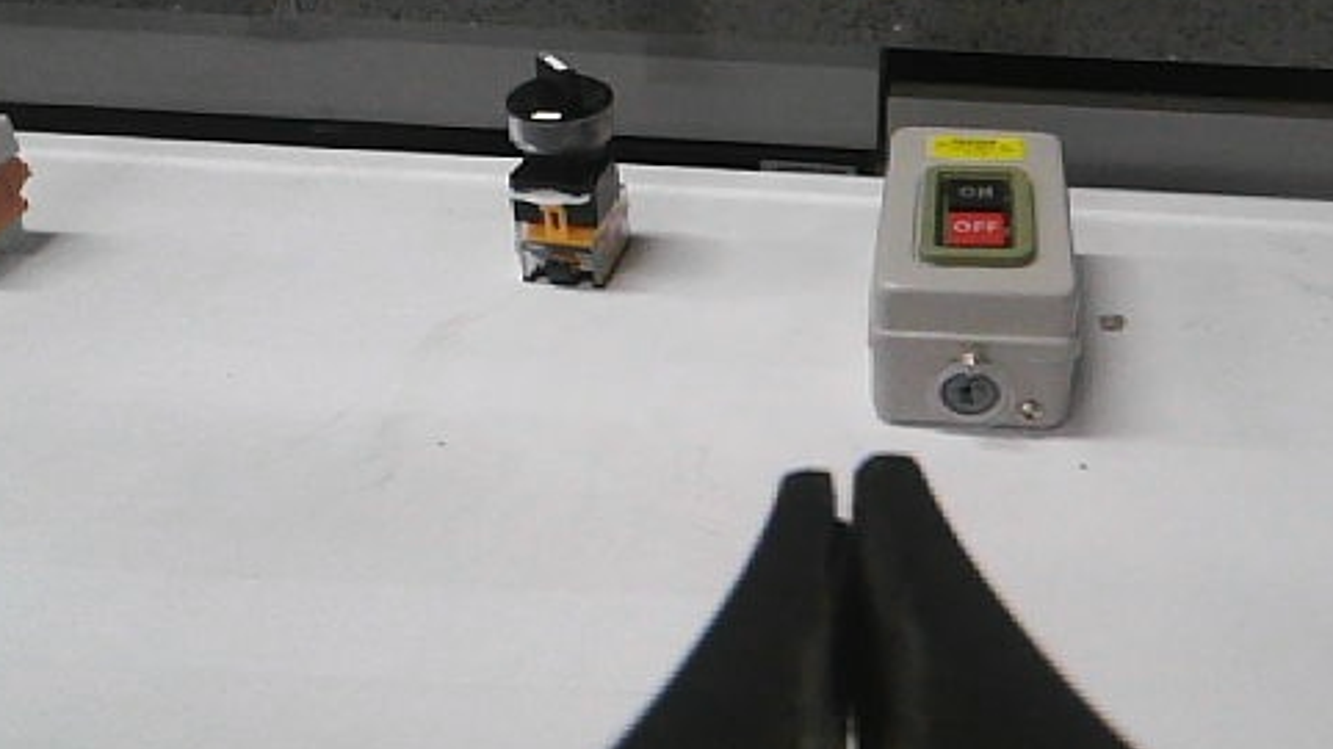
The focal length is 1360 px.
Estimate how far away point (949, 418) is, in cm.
39.1
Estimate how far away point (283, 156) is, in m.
0.542
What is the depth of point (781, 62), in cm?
51.9
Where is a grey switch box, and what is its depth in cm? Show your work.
Location: (972, 277)
Endpoints: (875, 273), (1079, 284)
Size in the image = sqrt((1079 - 875)**2 + (284 - 273)**2) = 204 px
True size ~ 5.6 cm
Distance = focal length * true size / size in the image = 1360 * 5.6 / 204 = 37.3 cm
